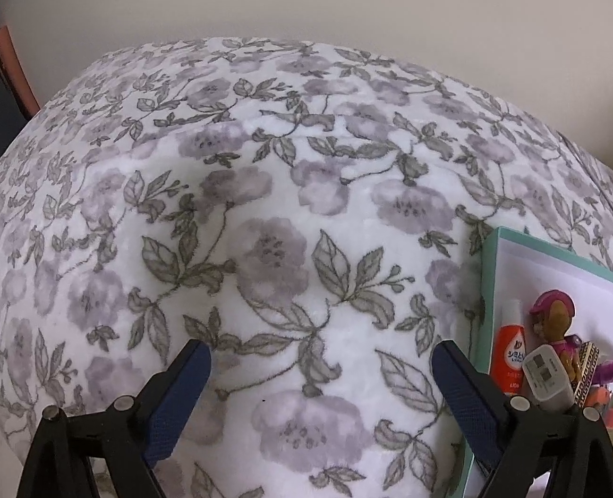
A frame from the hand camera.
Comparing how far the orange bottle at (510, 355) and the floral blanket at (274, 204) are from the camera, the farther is the floral blanket.
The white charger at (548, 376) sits 12.6 cm from the camera.
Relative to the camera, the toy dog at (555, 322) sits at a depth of 15.2 cm.
